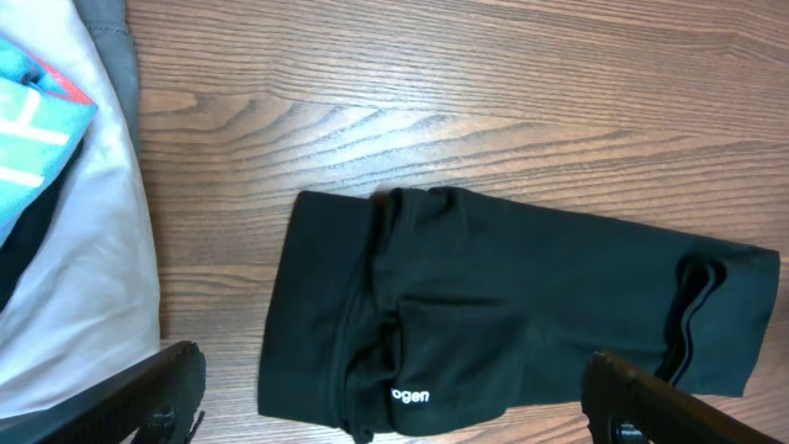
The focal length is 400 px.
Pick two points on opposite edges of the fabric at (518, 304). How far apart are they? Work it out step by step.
True span ≈ 18.7 cm
Opposite edges: (515, 203), (521, 405)
Apparent span = √((521 − 515)² + (405 − 203)²) = 202 px
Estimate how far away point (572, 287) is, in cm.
35.7
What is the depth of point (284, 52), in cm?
29.0
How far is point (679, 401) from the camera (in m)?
0.07
